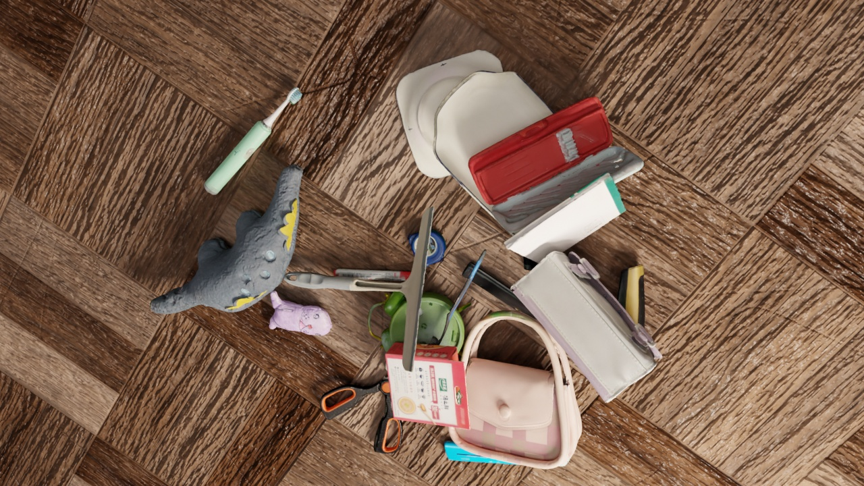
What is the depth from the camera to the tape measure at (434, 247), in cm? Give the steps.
Edges: (415, 232), (430, 266)
Physical size across the line of sight ≈ 5.7 cm
Apparent size = √((430 − 415)² + (266 − 232)²) = 37 px
Focal length ≈ 620 px
Depth = focal length × physical size / apparent size = 620 × 5.7 / 37 = 95.5 cm
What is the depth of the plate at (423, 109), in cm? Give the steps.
Edges: (485, 50), (423, 173)
Physical size across the line of sight ≈ 20.0 cm
Apparent size = √((485 − 423)² + (173 − 50)²) = 138 px
Depth = focal length × physical size / apparent size = 620 × 20.0 / 138 = 89.9 cm
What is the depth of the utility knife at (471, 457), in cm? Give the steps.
Edges: (446, 440), (514, 464)
Physical size across the line of sight ≈ 12.2 cm
Apparent size = √((514 − 446)² + (464 − 440)²) = 72 px
Depth = focal length × physical size / apparent size = 620 × 12.2 / 72 = 105.1 cm
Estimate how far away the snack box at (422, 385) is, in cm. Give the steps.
Edges: (427, 345), (427, 423)
Physical size across the line of sight ≈ 11.7 cm
Apparent size = 423 − 345 = 78 px
Depth = focal length × physical size / apparent size = 620 × 11.7 / 78 = 93.0 cm
